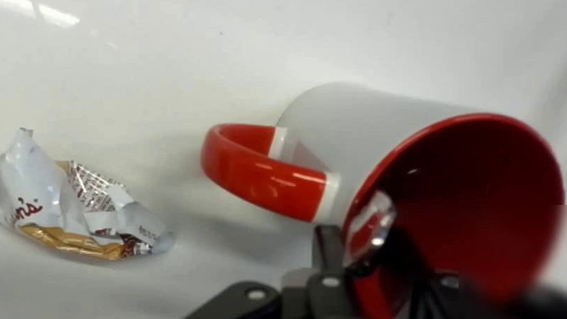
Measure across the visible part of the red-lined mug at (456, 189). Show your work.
True size ≈ 13.0 cm
Edges: (279, 121), (557, 229)
Size in pixels = √((557 − 279)² + (229 − 121)²) = 298 px
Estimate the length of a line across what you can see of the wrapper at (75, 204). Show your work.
True size ≈ 4.2 cm
Edges: (51, 247), (95, 171)
Size in pixels = √((95 − 51)² + (247 − 171)²) = 88 px
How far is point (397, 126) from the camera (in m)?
0.168
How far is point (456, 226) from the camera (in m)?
0.215
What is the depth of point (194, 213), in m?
0.273
